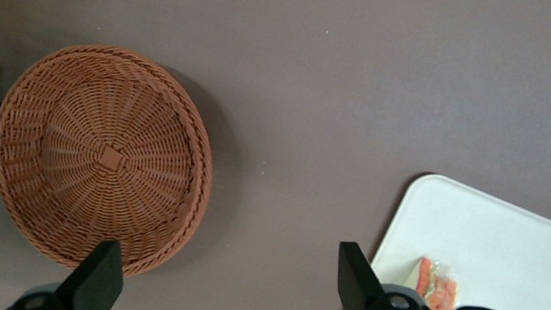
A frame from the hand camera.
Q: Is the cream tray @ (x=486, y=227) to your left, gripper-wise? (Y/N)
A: N
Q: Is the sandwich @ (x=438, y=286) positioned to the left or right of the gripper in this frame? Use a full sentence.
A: In the photo, the sandwich @ (x=438, y=286) is found to the right of the gripper.
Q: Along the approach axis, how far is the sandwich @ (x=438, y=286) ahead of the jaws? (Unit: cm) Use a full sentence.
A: The forward distance from the fingertips along the gripper's axis to the sandwich @ (x=438, y=286) is 24.5 cm.
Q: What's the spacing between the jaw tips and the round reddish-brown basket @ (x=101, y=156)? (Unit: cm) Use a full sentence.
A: The straight-line distance between the gripper tips and the round reddish-brown basket @ (x=101, y=156) is 38.9 cm.
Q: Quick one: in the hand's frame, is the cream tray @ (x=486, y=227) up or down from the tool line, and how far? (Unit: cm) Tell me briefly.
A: You'd move 12.0 cm down.
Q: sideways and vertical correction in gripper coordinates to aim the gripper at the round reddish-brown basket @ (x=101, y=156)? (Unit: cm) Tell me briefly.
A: You'd move 20.0 cm left and 4.1 cm down.
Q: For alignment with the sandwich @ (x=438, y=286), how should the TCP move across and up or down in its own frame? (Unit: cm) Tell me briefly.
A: You'd move 22.5 cm right and 18.0 cm down.
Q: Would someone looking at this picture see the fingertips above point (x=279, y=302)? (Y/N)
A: Y.
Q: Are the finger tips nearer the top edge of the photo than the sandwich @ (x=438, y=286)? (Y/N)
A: Y.
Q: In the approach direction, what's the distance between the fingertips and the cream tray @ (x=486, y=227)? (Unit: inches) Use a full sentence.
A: The approach depth from the fingertips to the cream tray @ (x=486, y=227) is about 10.8 in.
